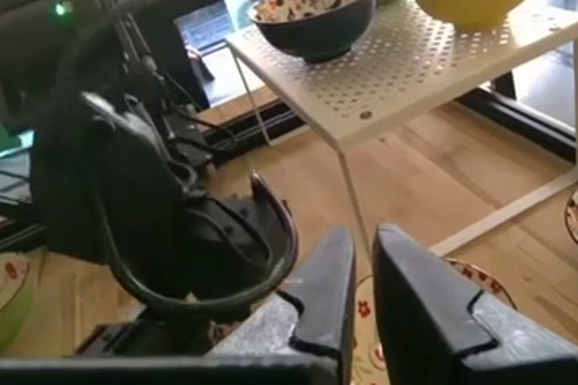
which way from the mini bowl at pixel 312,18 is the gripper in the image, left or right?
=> right
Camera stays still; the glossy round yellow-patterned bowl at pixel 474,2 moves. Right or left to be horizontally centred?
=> left
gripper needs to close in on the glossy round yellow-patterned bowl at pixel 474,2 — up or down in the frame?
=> up
